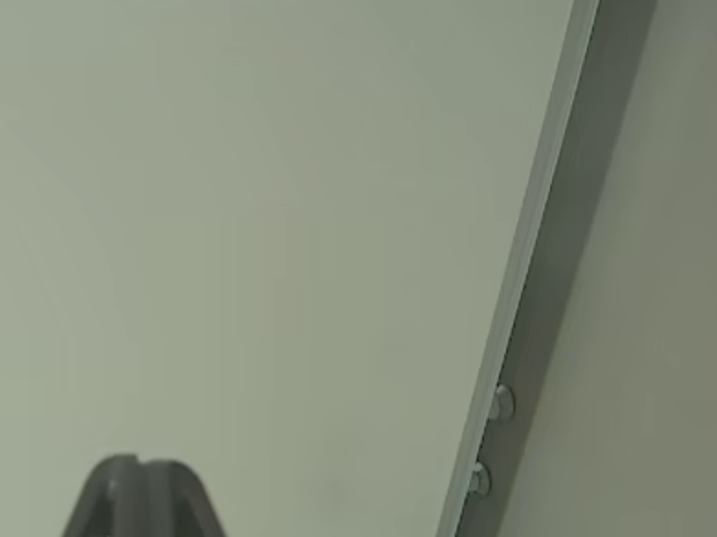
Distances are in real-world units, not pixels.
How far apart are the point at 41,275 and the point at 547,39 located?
0.41 metres

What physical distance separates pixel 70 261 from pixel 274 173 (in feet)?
0.56

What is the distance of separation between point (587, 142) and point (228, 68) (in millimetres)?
320

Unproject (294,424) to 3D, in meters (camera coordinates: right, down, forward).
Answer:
(-0.054, 0.138, 0.809)

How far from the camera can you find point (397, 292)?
79.0 cm

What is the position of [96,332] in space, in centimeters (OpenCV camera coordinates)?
(-20.8, 4.9, 71.4)

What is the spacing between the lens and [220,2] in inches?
25.88

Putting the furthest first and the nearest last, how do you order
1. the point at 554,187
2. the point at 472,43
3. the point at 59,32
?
the point at 554,187, the point at 472,43, the point at 59,32

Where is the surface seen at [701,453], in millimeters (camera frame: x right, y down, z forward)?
(240, 137, 717)

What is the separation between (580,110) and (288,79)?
0.25 meters

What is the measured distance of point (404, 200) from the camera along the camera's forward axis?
760 mm

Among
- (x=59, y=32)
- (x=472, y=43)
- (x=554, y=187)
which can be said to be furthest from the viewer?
(x=554, y=187)

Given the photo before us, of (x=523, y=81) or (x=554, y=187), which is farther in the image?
(x=554, y=187)

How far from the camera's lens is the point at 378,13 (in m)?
0.70

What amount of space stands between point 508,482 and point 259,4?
1.745 feet

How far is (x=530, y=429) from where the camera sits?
91.3cm

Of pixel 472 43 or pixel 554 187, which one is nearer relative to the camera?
pixel 472 43

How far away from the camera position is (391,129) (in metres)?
0.73

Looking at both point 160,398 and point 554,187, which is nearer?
point 160,398

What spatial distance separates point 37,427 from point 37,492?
2.68 inches

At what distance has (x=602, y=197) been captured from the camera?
83.7cm

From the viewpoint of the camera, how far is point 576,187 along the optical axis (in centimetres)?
85.5

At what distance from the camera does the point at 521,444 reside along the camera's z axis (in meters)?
0.93
